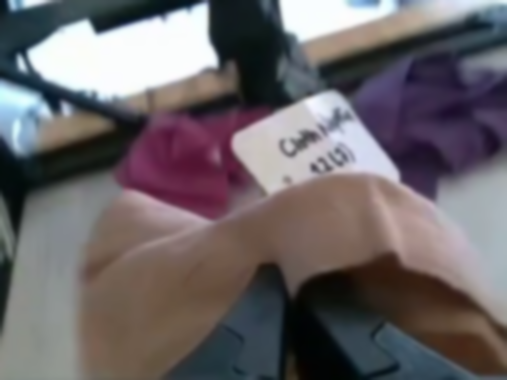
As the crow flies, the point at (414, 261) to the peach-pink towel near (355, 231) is 1.3 cm.
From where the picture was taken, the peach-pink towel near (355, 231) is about 9.9 cm away.
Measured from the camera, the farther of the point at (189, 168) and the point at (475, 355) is the point at (189, 168).
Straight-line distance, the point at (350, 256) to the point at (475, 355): 3.7 cm.
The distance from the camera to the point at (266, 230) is 11.3 cm.
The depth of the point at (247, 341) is 6.7 cm.
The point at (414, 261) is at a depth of 9.5 cm.
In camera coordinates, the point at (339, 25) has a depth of 78.2 cm.
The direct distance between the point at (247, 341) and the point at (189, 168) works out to 48.6 cm.
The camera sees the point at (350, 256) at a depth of 9.5 cm.
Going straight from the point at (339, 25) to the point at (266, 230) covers 73.9 cm.
